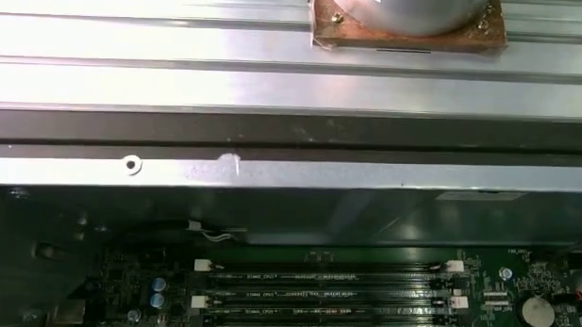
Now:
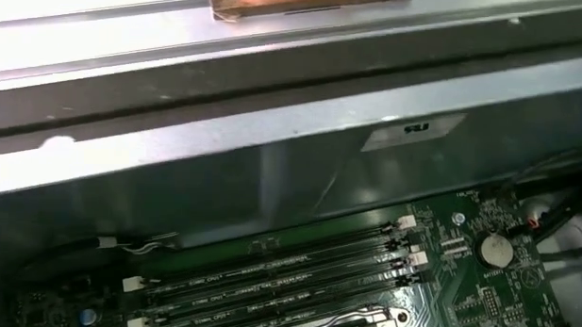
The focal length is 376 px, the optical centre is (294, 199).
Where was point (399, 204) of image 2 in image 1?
[450, 247]
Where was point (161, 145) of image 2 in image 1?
[301, 175]
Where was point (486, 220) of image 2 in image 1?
[533, 281]
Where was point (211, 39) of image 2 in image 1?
[309, 61]
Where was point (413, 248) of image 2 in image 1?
[456, 291]
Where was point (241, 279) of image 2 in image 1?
[293, 283]
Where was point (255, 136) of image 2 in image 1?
[370, 182]
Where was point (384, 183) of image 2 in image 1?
[441, 227]
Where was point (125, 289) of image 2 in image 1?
[196, 268]
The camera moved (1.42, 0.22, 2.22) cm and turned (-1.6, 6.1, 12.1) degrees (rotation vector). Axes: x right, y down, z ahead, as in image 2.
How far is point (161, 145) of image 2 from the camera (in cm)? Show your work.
Match in image 1: (301, 175)
Lens distortion: small
Corrected for the turn = (301, 175) rotated by (1.6, -6.1, -12.1) degrees = (255, 168)
Parallax in x = 255 - 161 = 94 px
Pixels from centre = 255 - 294 = -39 px
Depth = (focal length * move right - pixels from centre * move ahead) / parallax = (376 * 1.42 - (-39) * 2.22) / 94 = (533.92 - (-86.58)) / 94 = 620.5 / 94 = 6.6 cm
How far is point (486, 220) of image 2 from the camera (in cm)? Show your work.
Match in image 1: (533, 281)
Lens distortion: small
Corrected for the turn = (533, 281) rotated by (1.6, -6.1, -12.1) degrees = (489, 221)
Parallax in x = 489 - 486 = 3 px, too small to triangulate
Depth ≈ 22.8 cm
